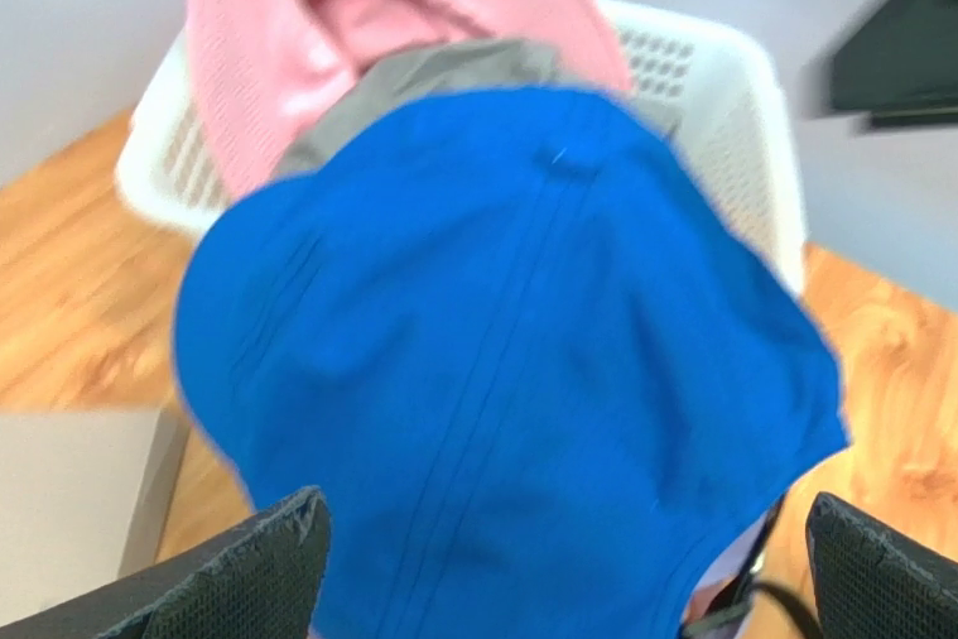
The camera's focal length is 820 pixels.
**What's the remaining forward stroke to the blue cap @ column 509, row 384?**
60 millimetres

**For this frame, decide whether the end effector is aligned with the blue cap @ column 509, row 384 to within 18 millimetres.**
nope

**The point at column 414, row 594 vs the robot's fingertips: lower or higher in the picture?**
lower

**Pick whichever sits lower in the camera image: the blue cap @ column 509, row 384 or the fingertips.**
the fingertips

